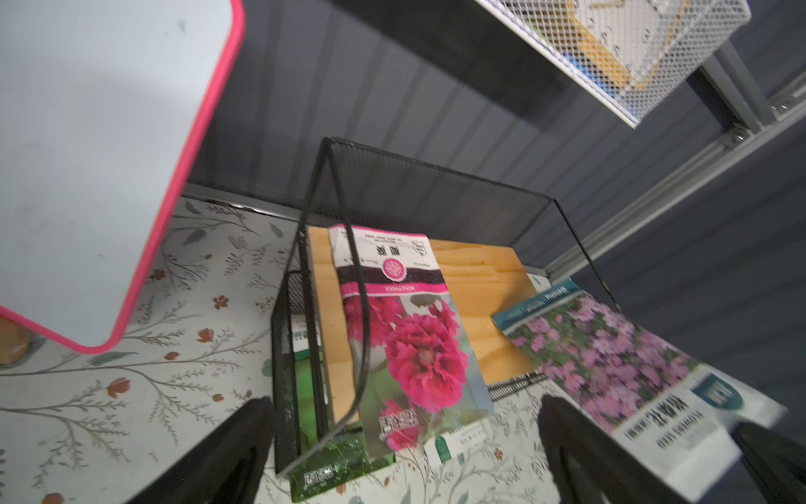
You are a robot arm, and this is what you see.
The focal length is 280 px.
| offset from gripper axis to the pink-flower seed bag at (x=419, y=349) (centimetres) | right: 1.4 and down: 8.1 |
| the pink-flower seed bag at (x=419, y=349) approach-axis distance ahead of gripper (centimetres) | 10.7 |
